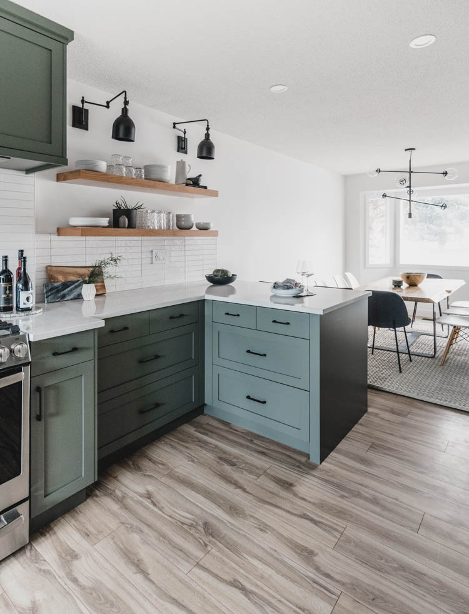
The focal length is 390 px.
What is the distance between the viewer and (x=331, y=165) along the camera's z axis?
579 centimetres

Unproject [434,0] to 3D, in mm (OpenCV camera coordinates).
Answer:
(946, -1448, 1843)

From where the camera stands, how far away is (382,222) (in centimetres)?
678

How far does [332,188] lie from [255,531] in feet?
18.7

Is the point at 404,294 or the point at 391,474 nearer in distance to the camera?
the point at 391,474

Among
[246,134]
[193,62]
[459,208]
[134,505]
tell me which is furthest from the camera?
[459,208]

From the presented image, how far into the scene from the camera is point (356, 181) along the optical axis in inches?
262

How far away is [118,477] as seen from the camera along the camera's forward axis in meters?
2.11

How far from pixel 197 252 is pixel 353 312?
65.4 inches

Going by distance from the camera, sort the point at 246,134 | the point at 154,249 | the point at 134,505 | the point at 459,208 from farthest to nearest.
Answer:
1. the point at 459,208
2. the point at 246,134
3. the point at 154,249
4. the point at 134,505

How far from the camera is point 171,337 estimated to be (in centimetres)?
249

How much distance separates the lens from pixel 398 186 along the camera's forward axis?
20.7 ft

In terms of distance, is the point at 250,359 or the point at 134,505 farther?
the point at 250,359

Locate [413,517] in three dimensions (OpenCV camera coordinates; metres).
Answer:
(0.83, 0.98, 1.81)

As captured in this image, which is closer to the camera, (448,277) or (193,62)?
(193,62)

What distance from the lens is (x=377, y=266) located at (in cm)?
680

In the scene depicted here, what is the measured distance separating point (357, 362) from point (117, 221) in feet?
6.36

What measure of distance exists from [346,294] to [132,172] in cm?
173

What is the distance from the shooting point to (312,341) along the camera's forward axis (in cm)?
219

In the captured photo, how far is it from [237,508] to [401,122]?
3631 mm

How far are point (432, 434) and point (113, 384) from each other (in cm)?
207

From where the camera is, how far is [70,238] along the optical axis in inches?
104

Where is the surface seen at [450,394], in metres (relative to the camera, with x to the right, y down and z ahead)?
(1.77, 0.72, 3.21)
